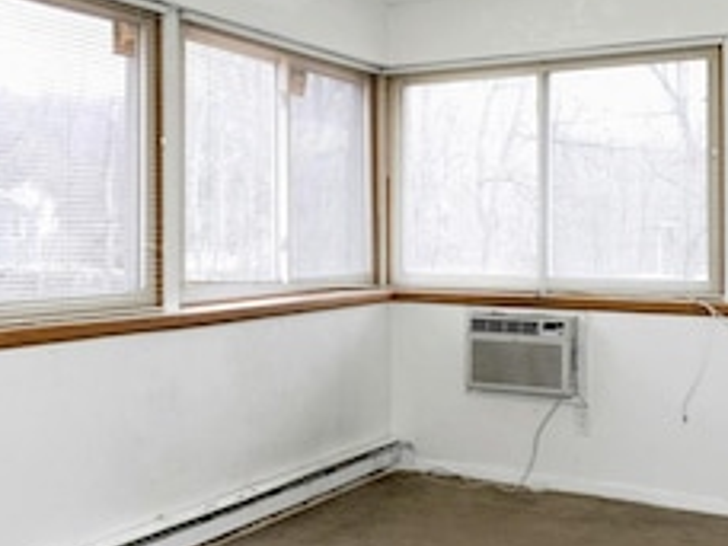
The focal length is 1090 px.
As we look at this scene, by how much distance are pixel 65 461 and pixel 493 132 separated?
279 cm

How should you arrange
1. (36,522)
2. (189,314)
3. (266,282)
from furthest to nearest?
(266,282), (189,314), (36,522)

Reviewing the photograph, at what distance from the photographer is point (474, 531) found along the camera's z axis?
170 inches

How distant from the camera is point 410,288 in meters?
5.55

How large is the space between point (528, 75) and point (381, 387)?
5.43 feet

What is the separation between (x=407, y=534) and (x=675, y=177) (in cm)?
198

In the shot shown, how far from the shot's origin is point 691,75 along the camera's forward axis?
4.86 m

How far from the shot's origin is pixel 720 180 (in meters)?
4.75

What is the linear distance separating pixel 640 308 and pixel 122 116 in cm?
237

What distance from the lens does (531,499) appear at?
484 cm

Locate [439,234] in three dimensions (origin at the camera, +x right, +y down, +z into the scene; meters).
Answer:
(0.37, -0.18, 5.54)

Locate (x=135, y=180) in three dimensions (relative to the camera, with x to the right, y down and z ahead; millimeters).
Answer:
(-834, -328, 3993)

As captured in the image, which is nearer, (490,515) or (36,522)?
(36,522)

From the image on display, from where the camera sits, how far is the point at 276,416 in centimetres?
461

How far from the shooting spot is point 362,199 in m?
5.55

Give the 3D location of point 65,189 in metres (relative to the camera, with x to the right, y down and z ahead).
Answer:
(-1.00, -0.27, 3.65)

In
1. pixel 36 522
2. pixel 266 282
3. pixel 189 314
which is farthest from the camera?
pixel 266 282

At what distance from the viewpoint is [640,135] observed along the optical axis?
497 cm

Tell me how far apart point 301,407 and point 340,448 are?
1.29 feet

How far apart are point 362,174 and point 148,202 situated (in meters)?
1.74

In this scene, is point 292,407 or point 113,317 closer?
point 113,317

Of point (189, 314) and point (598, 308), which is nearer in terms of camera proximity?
point (189, 314)

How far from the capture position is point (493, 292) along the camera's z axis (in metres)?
5.32
